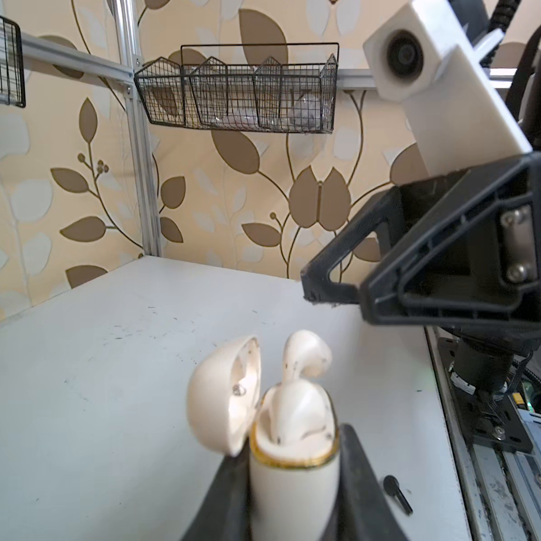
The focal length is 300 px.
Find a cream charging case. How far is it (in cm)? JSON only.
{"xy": [292, 472], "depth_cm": 7.4}
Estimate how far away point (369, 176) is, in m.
0.662
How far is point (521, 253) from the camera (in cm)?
14.1
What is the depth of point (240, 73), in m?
0.606
